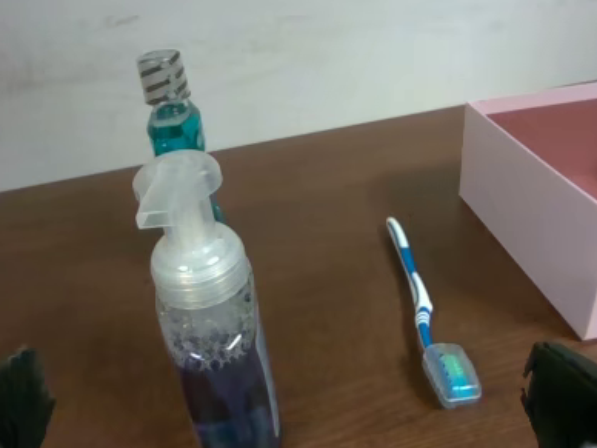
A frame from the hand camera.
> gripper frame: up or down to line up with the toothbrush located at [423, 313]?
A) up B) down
B
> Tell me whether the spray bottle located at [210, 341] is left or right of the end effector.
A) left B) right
A
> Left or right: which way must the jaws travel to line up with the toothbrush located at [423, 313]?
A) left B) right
B
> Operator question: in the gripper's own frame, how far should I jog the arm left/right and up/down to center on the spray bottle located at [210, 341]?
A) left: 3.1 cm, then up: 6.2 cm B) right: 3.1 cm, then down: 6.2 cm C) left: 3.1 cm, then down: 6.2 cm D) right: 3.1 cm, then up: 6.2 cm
C
